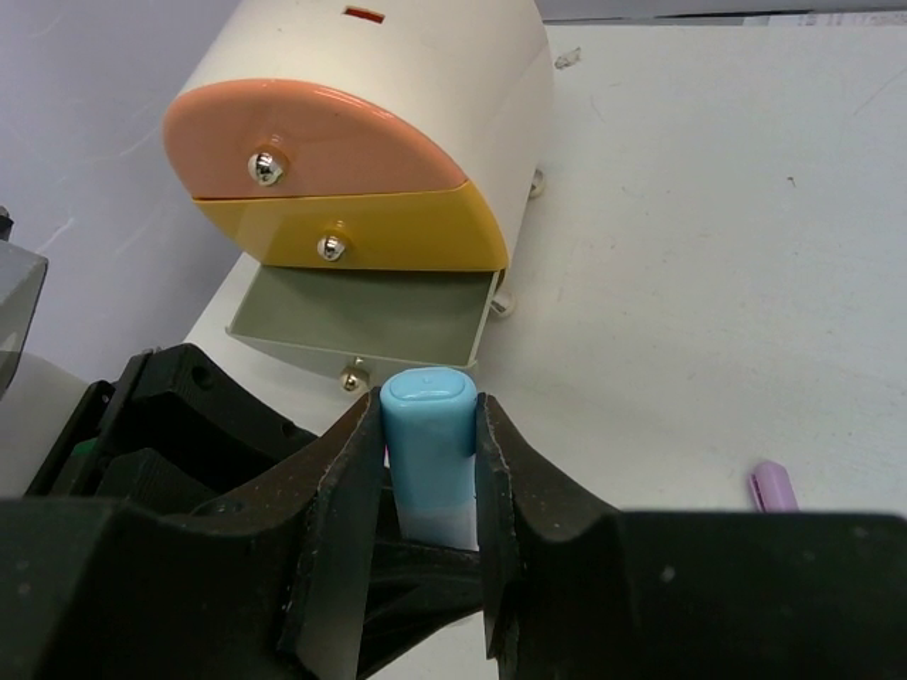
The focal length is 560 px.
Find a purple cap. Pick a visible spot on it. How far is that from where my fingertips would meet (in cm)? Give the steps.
Where the fingertips would meet: at (430, 410), depth ≈ 14.9 cm
Purple cap: at (770, 482), depth ≈ 32.5 cm
Forward = object depth - fingertip depth = 32.5 - 14.9 = 17.6 cm
Right of the fingertips ≈ 19.3 cm
Down from the fingertips ≈ 6.3 cm
Distance = √(forward² + right² + down²) = √(17.6² + 19.3² + 6.3²) = 26.9 cm
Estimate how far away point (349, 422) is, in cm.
12.0
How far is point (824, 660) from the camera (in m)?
0.029
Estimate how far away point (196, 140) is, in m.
0.329
